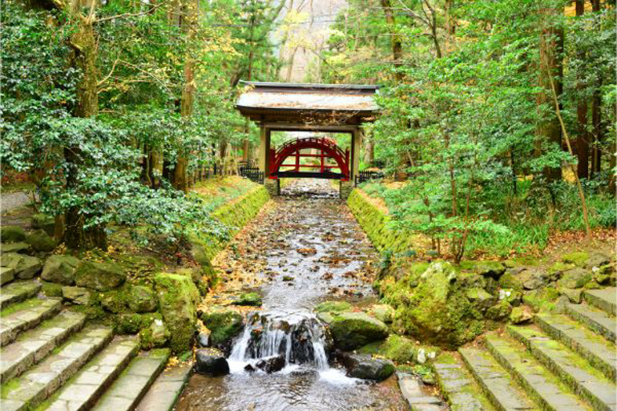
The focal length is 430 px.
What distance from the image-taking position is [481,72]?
6.39 meters

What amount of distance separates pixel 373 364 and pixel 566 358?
2.32 metres

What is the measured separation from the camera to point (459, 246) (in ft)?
23.2

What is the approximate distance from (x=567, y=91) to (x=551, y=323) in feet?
16.6

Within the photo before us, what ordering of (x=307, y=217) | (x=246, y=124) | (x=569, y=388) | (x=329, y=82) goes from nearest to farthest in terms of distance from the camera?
(x=569, y=388) → (x=307, y=217) → (x=246, y=124) → (x=329, y=82)

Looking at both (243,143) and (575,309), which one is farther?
(243,143)

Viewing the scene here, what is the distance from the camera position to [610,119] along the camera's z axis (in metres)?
8.38

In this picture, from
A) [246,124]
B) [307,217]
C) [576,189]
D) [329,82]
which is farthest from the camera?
[329,82]

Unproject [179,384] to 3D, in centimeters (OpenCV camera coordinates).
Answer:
(-159, 220, 532)

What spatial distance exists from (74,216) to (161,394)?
3.04 m

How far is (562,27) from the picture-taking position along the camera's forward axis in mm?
7766

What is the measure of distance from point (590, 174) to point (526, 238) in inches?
158

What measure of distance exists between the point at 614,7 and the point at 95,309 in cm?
1022

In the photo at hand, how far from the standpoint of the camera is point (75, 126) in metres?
5.46

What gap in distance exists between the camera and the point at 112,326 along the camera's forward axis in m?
5.86

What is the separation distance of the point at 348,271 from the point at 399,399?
4674 millimetres

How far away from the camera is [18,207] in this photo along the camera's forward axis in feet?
29.0

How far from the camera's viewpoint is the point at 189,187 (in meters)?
14.1

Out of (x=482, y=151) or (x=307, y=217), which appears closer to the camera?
(x=482, y=151)

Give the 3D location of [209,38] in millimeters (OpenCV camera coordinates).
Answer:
(-2060, -3485, 9000)

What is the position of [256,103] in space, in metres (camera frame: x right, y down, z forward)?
(-2.37, -4.66, 19.81)

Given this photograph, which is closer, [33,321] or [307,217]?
[33,321]

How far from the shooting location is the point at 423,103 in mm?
7188
